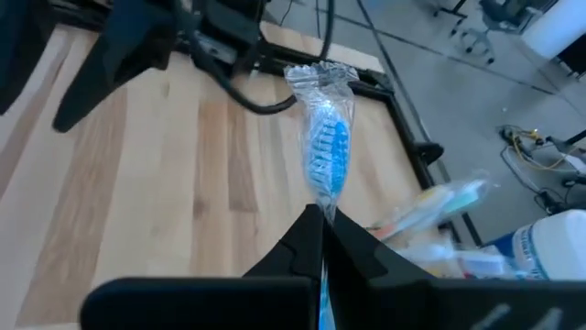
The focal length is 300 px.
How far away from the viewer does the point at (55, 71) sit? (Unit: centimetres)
39
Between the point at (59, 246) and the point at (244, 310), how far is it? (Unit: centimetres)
33
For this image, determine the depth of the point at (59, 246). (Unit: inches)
11
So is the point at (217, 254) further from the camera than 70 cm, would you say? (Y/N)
N
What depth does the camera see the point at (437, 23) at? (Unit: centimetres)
406
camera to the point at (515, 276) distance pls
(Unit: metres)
0.28
